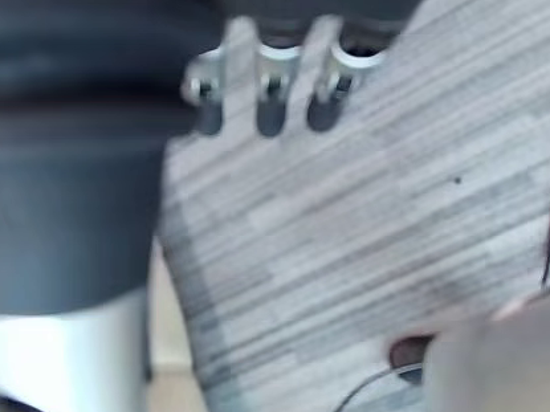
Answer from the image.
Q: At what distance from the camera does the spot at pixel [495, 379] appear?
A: around 159 millimeters
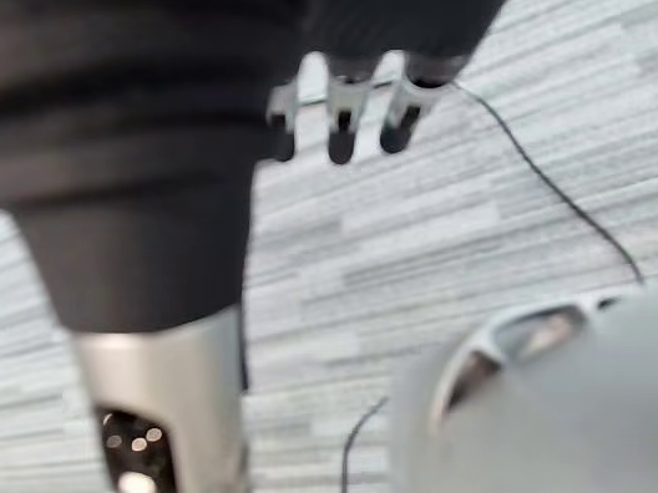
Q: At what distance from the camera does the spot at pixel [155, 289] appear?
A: around 54 millimeters
